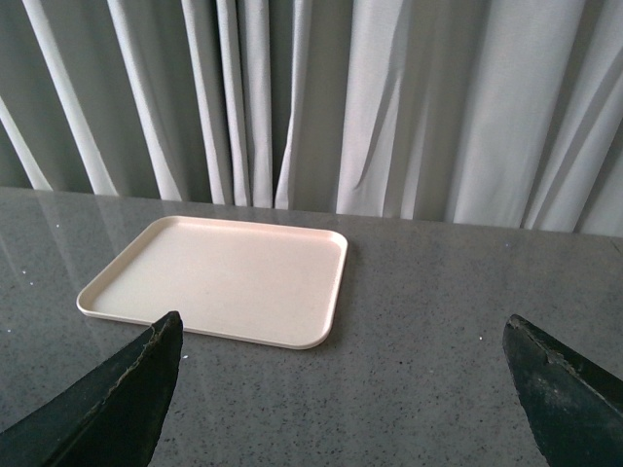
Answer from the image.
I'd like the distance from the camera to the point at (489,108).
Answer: around 20.2 in
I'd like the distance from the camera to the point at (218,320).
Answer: around 17.3 in
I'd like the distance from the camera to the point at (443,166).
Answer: around 23.3 in
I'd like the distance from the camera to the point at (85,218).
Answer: around 25.4 in
